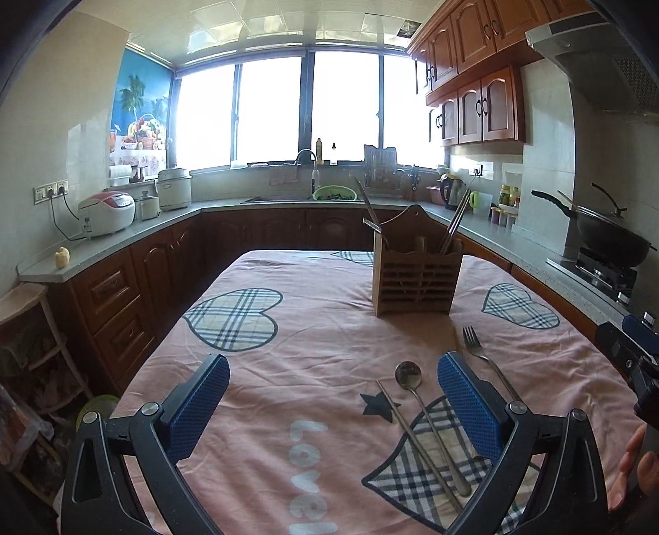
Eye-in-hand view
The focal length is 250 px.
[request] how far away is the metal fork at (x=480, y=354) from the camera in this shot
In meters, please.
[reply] 0.327 m
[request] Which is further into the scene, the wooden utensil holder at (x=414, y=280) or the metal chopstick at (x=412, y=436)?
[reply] the wooden utensil holder
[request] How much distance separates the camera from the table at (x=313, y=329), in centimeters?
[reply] 39.4 cm
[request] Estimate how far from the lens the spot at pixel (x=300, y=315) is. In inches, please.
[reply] 17.0 in
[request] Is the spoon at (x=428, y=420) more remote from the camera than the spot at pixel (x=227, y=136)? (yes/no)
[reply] no
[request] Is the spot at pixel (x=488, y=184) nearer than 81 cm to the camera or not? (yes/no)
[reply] no
